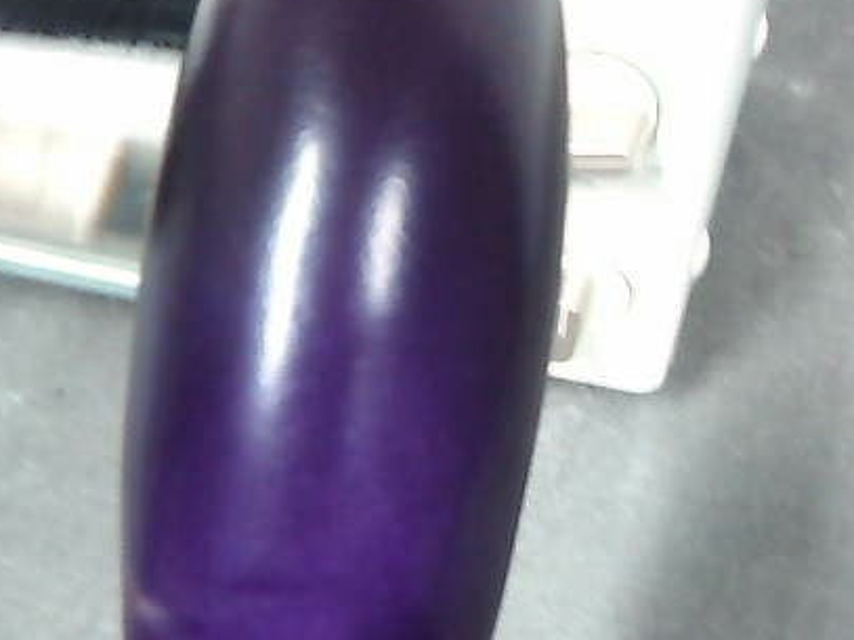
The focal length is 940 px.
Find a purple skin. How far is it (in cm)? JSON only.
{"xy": [351, 265], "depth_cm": 7.8}
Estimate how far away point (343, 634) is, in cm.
8.6
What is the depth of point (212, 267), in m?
0.082
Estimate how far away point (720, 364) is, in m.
0.381
